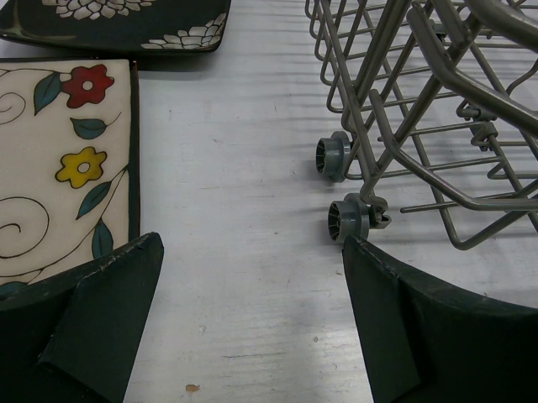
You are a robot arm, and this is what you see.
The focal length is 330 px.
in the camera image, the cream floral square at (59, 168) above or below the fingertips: above
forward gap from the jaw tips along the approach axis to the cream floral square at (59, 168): 3.0 inches
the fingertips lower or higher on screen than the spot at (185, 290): higher
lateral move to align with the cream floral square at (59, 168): left by 5.2 inches
